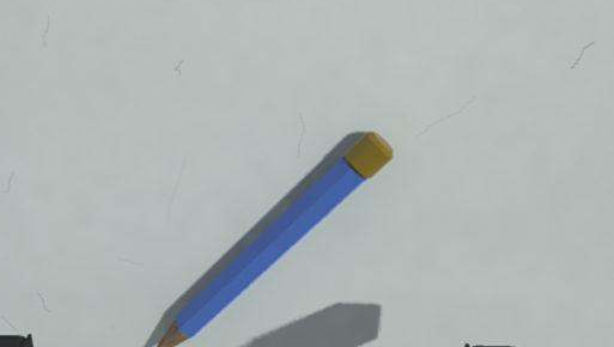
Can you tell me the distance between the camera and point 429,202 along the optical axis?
14.1 centimetres

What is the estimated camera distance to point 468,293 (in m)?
0.15

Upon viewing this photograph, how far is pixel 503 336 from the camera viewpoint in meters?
0.16

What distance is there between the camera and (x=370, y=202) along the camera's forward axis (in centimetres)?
14.0

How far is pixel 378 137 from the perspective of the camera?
129 millimetres

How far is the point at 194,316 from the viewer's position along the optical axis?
5.70 inches

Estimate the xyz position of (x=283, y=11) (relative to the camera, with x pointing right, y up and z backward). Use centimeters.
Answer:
(-0.5, 3.5, -11.8)

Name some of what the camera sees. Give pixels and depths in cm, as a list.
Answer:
- pencil [280, 237]: 13.5 cm

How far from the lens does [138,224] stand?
14.0 cm

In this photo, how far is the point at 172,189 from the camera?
0.447 feet
